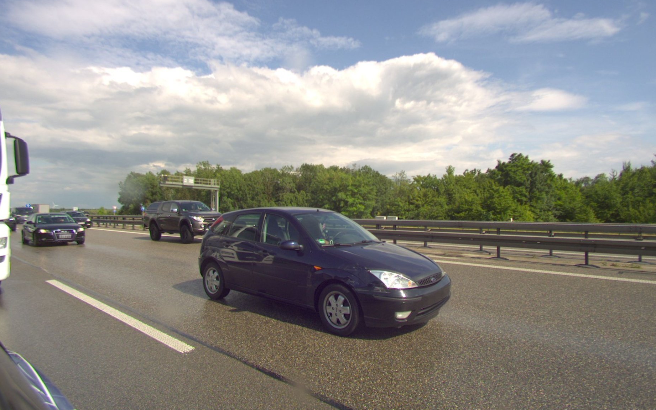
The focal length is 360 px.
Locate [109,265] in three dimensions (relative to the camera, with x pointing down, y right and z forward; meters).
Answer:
(1.59, -5.94, 9.56)

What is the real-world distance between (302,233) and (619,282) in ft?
19.4

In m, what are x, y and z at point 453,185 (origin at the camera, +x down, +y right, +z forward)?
(-3.04, 19.73, 56.28)

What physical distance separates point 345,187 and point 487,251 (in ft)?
140

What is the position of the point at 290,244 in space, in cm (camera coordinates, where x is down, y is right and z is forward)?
(51, -50, 464)

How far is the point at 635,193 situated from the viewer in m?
45.0

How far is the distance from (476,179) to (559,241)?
53.1m

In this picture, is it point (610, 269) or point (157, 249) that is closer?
point (610, 269)

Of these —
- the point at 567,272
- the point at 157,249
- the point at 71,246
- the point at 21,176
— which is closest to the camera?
the point at 21,176

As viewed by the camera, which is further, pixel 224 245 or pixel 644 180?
pixel 644 180

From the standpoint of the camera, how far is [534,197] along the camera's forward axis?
51795 mm

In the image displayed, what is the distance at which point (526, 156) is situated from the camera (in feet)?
185

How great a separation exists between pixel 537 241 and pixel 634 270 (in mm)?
1935

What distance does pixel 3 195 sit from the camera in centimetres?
614

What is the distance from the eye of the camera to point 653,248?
779 cm

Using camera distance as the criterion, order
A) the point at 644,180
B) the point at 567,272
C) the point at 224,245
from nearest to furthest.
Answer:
the point at 224,245 → the point at 567,272 → the point at 644,180

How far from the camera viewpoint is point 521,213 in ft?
151

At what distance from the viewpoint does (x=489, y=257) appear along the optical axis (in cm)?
1035

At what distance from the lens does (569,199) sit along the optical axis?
2132 inches

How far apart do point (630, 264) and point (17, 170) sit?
13.3m

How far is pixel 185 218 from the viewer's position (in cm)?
1512

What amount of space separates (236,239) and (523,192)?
54.7m

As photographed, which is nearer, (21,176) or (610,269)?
(21,176)
